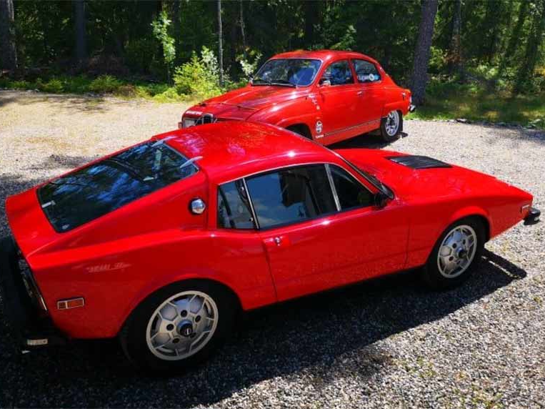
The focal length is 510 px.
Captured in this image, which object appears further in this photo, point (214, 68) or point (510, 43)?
point (510, 43)

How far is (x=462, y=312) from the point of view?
14.5 feet

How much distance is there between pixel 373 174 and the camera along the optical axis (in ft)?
15.5

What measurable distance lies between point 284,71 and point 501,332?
242 inches

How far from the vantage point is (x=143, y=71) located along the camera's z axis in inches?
921

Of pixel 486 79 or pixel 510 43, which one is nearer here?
pixel 486 79

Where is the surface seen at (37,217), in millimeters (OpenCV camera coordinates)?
(-1636, 87, 3572)

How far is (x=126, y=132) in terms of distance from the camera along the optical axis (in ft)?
36.1

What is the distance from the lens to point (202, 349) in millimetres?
3623

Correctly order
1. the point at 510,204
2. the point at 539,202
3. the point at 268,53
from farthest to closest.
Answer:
1. the point at 268,53
2. the point at 539,202
3. the point at 510,204

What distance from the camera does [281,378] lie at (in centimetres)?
358

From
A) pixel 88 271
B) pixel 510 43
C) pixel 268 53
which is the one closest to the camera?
pixel 88 271

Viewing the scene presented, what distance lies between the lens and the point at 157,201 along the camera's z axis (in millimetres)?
3355

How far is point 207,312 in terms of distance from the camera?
3564 millimetres

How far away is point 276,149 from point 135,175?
1.09 meters

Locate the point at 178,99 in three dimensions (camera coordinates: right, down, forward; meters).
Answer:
(-2.80, -3.13, 15.29)

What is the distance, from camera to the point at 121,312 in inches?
126

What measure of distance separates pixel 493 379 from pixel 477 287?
1.32m

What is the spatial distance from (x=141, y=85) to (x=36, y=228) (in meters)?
16.0

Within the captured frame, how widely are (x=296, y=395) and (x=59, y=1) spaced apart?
94.3ft

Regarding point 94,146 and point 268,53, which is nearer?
point 94,146

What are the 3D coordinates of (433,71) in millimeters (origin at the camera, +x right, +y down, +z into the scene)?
(9773, -8053, 30812)

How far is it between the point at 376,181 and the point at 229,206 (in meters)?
1.36
